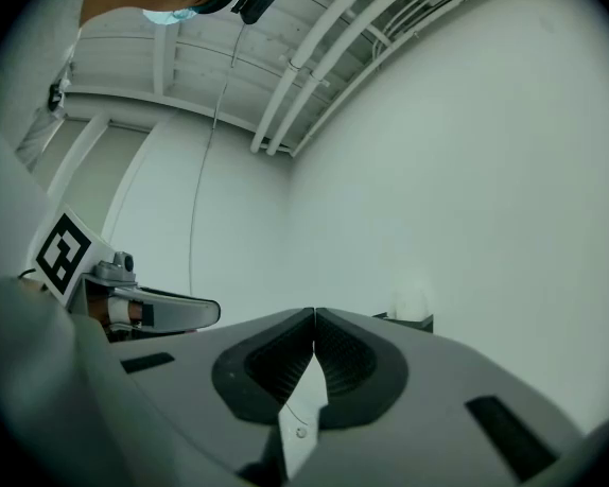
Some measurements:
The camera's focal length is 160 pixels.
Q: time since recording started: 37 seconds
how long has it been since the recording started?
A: it's been 37 seconds since the recording started.
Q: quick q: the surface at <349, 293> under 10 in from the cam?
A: no
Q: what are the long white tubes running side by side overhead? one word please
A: pipes
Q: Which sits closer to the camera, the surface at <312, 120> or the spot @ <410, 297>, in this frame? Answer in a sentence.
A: Comparing the surface at <312, 120> with the spot @ <410, 297>, the nearer to the camera is the spot @ <410, 297>.
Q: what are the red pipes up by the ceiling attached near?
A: the pipes up there are white, not red, and they run near the top of the wall.
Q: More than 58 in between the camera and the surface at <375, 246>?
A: no
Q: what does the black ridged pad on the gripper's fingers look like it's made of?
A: rubber or soft plastic
